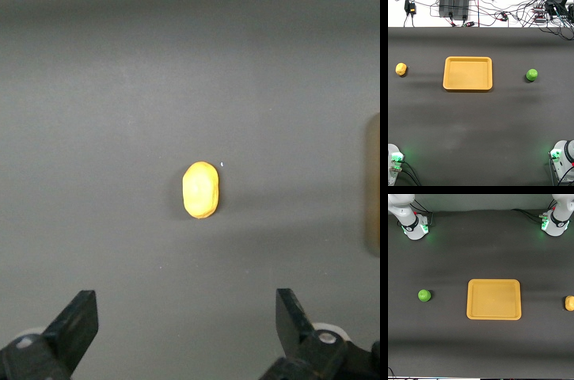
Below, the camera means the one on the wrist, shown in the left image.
Prompt: Give the lateral move that would center the gripper on the potato near (202, 190). (Unit: centimeters)
Response: Centering the tool tip on the potato near (202, 190) calls for a sideways translation of 0.3 centimetres to the right.

Prompt: How far forward until the jaws are level with the potato near (202, 190)? (Unit: centimeters)
Response: The along-axis distance from the fingertips to the potato near (202, 190) works out to 32.9 centimetres.

Prompt: Q: Based on the wrist camera image, which vertical direction must the end effector shift to point directly at the potato near (202, 190)?
Response: In the camera picture, the vertical way to aim at the potato near (202, 190) is up.

